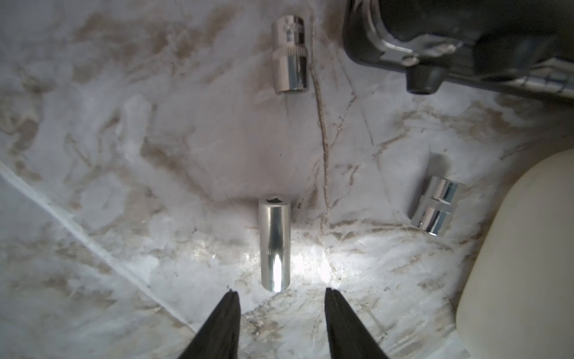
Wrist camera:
How far above or below the gripper's pointing line does the short socket at x=288, y=27 sit in the in-hand camera (mm)?
Up 105 millimeters.

How far ahead, along the approach direction, is the short socket at x=288, y=27 from the gripper fingers (mm)?
37 millimeters.

